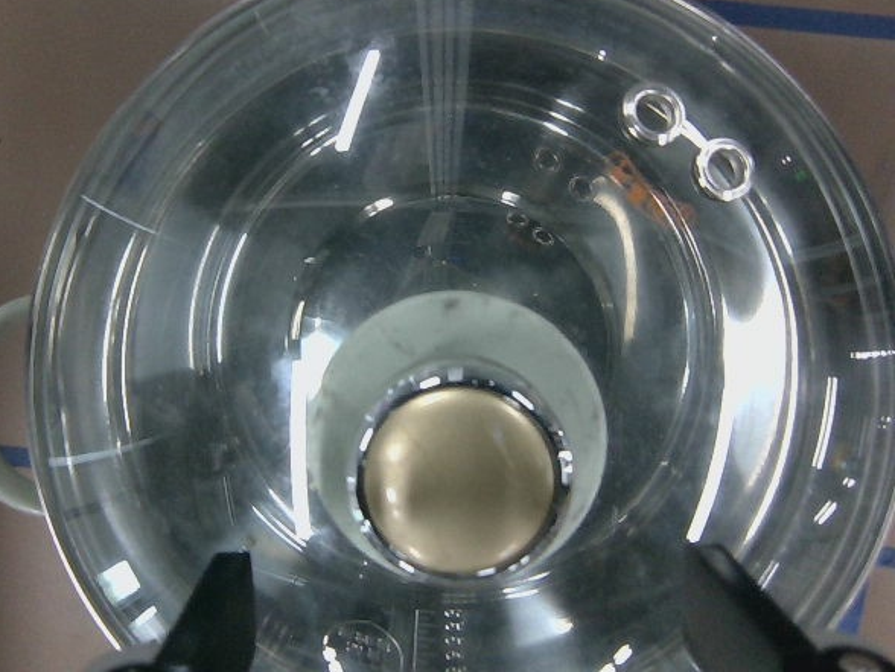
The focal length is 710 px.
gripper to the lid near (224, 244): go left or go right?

left

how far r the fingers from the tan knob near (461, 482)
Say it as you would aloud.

three centimetres

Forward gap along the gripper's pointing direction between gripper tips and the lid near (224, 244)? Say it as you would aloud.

ten centimetres

